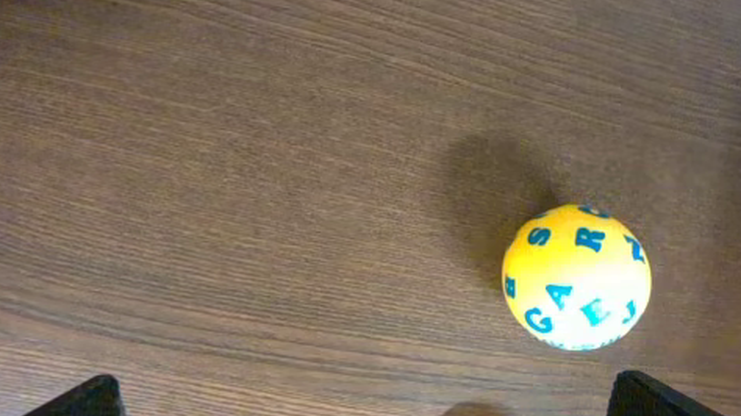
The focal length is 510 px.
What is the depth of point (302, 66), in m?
0.264
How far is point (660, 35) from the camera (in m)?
0.293
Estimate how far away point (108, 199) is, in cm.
24.8
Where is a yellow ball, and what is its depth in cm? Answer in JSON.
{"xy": [577, 272], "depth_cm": 21.1}
